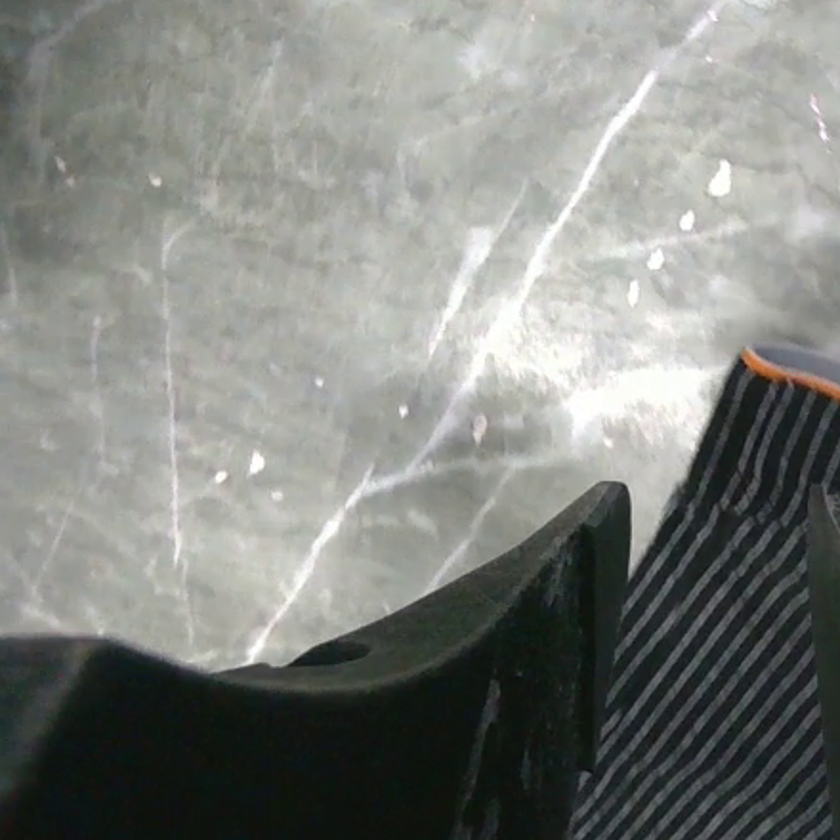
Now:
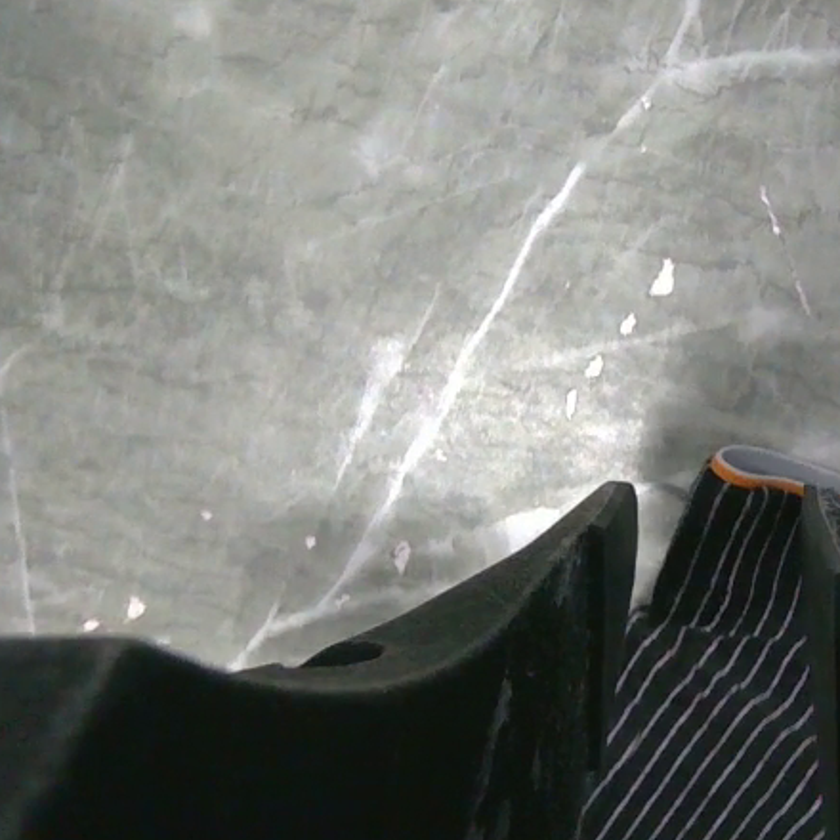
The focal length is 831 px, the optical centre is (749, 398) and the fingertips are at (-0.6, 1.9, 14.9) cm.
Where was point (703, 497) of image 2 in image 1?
[732, 384]
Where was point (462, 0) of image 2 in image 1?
out of view
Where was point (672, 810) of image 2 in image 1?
[706, 683]
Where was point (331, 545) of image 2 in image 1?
[420, 414]
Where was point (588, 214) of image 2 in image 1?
[657, 118]
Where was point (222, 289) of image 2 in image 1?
[344, 179]
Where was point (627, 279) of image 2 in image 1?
[688, 179]
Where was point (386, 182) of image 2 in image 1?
[486, 85]
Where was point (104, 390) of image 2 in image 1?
[244, 266]
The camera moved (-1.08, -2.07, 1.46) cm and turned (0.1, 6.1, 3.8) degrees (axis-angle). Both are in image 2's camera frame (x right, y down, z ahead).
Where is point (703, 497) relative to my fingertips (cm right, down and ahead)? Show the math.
In image 1: (732, 384)
Lens distortion: small
Corrected for the turn = (732, 384) rotated by (-0.1, -6.1, -3.8) degrees = (642, 389)
Shift in y = 389 - 497 = -108 px
Pixels from centre = 389 - 398 = -9 px
Depth = (focal length × move down - pixels from centre × move ahead) / shift = (831 × (-2.07) - (-9) × 1.46) / (-108) = (-1720.17 - (-13.14)) / (-108) = -1707.03 / (-108) = 15.8 cm
Right of the camera = (x - centre x) × depth / focal length = (703 - 749) × 15.8 / 831 = -0.9 cm
Down from the camera = (y - centre y) × depth / focal length = (497 - 398) × 15.8 / 831 = 1.9 cm
From the fingertips = (right, down, depth) - fingertips = (-0.9, 1.9, 15.8) - (-0.6, 1.9, 14.9) = (-0.3, 0.0, 0.9) cm
Would closing now pinch that exact spot? maybe
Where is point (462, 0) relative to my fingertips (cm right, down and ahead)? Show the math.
In image 1: out of view, so can't triangulate
Depth by eye ≈ 13.7 cm
Right of the camera = (x - centre x) × depth / focal length = (462 - 749) × 13.7 / 831 = -4.7 cm
Down from the camera = (y - centre y) × depth / focal length = (0 - 398) × 13.7 / 831 = -6.6 cm
From the fingertips = (right, down, depth) - fingertips = (-4.7, -6.6, 13.7) - (-0.6, 1.9, 14.9) = (-4.1, -8.5, -1.2) cm
Would closing now pinch that exact spot? no
